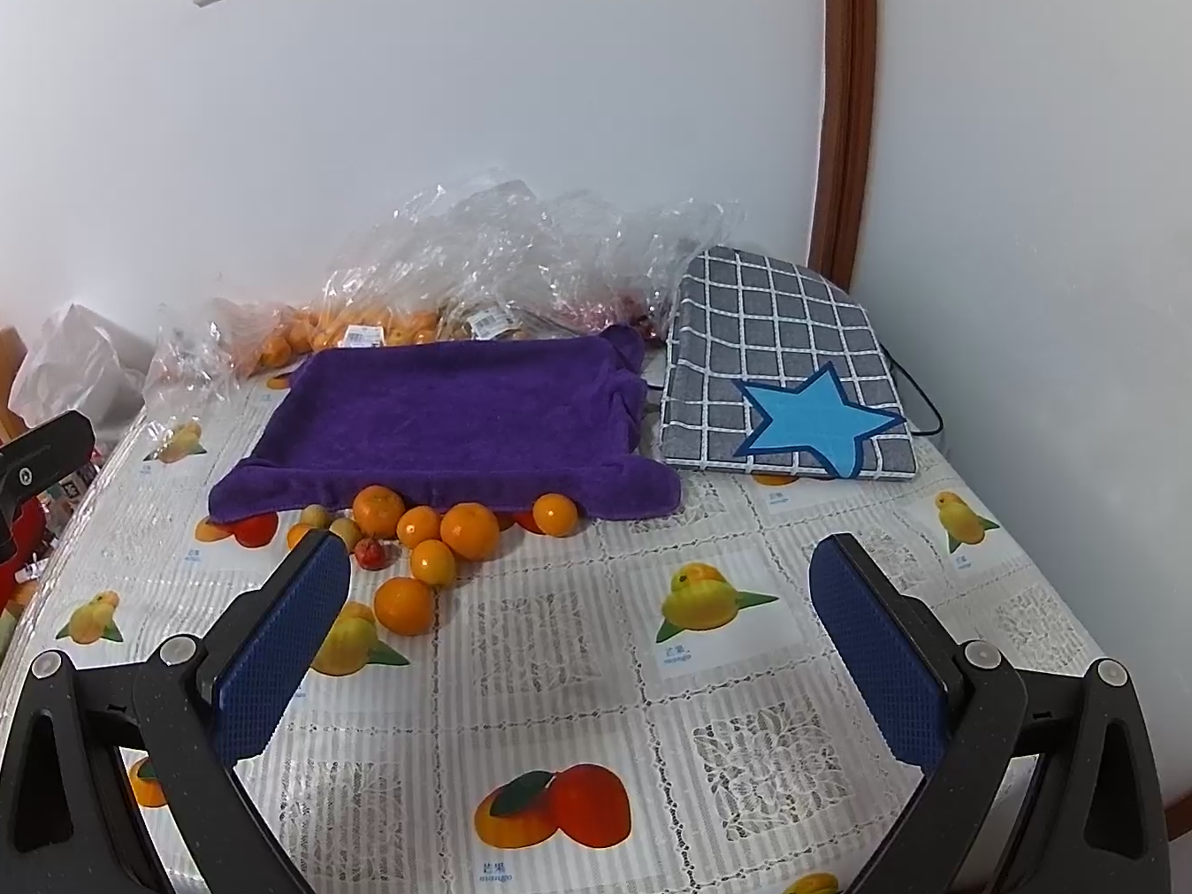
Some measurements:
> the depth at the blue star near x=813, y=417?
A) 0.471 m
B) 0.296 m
A) 0.471 m
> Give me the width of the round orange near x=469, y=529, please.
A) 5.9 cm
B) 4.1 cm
B) 4.1 cm
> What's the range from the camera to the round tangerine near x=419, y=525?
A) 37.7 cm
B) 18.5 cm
A) 37.7 cm
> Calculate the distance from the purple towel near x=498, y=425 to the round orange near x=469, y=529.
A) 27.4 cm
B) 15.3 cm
B) 15.3 cm
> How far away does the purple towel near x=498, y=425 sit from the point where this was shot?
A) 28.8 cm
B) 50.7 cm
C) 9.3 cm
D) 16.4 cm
B) 50.7 cm
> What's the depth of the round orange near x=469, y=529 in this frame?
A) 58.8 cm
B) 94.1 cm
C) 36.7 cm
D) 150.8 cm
C) 36.7 cm
